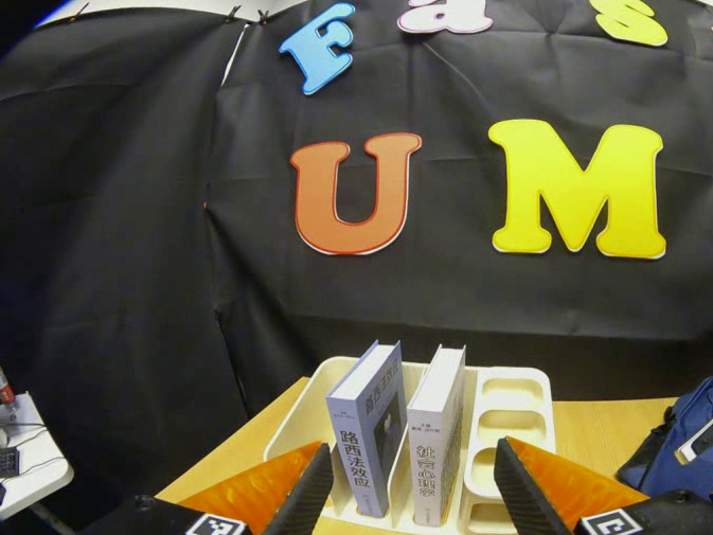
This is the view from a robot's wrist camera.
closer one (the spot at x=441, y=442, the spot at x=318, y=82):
the spot at x=441, y=442
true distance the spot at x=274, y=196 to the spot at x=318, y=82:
34.7 cm
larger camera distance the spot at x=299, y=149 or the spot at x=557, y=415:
the spot at x=299, y=149
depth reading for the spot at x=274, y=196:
75.1 cm
